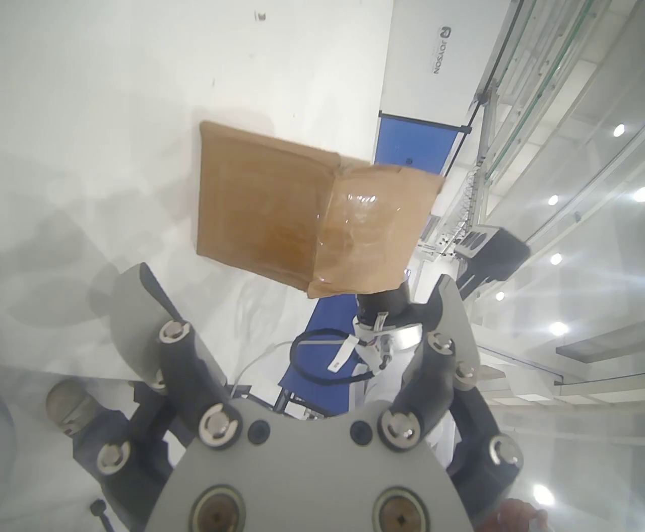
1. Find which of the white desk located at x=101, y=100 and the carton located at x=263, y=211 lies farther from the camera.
the carton
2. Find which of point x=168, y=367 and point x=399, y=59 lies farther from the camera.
point x=399, y=59
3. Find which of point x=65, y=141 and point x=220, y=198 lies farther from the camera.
point x=220, y=198
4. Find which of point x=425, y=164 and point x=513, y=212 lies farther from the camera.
point x=513, y=212
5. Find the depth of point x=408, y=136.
121.2 in
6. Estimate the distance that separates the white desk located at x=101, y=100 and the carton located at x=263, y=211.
2.9 in
